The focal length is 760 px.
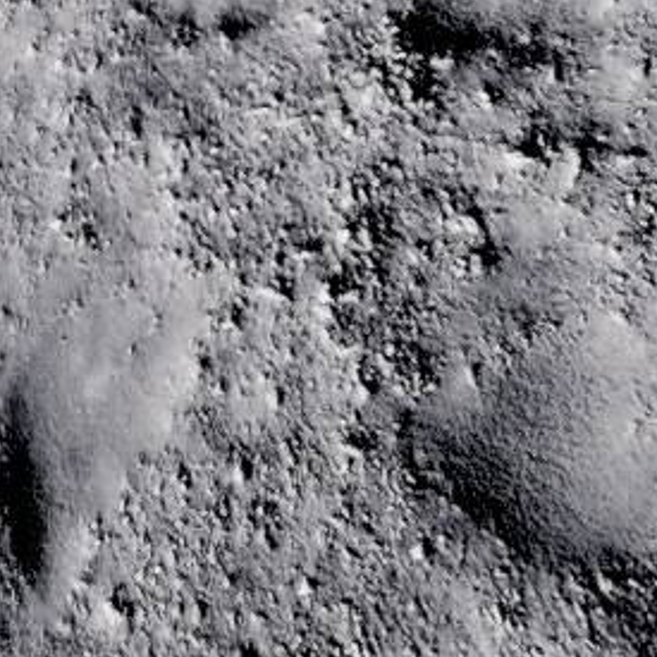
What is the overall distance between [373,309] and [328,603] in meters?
1.25

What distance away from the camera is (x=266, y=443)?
342 centimetres

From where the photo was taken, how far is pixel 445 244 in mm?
3308

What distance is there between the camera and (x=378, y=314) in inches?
132

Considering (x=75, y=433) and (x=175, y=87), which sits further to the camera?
(x=175, y=87)

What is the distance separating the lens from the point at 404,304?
3.31 meters

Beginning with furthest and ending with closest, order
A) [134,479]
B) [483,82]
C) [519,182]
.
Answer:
[134,479], [483,82], [519,182]

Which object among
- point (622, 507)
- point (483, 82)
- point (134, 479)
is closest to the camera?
point (622, 507)

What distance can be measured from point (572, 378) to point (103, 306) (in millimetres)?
2649

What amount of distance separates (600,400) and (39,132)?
409cm

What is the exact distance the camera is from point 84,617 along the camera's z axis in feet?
11.8

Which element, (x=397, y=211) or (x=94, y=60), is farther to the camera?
(x=94, y=60)

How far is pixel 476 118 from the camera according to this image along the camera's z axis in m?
3.44

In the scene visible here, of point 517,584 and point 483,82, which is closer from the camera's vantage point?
point 517,584

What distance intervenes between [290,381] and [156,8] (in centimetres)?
283

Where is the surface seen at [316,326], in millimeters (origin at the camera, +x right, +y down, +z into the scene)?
(-32, 1, 3523)

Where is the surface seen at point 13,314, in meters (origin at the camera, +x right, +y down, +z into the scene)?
(-1.78, -0.06, 4.76)

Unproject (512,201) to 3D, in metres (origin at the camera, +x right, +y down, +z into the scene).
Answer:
(0.79, -0.53, 3.20)

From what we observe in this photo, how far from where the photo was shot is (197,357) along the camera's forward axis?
3848 millimetres

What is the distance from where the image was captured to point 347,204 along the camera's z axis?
3688mm

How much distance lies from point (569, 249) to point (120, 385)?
7.73 feet

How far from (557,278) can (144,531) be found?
7.15 feet

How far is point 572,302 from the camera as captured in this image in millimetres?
2887
